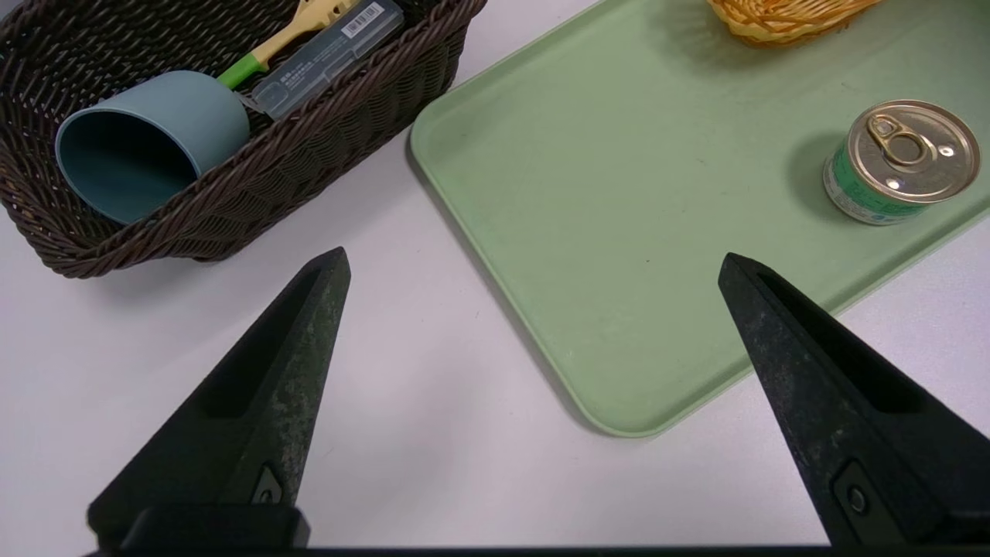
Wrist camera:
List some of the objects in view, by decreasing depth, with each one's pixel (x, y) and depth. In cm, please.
1. gray plastic box: [309, 71], 36.4 cm
2. green tray: [604, 173], 33.9 cm
3. dark brown wicker basket: [59, 58], 32.8 cm
4. blue cup: [125, 155], 30.8 cm
5. tin can: [899, 159], 27.7 cm

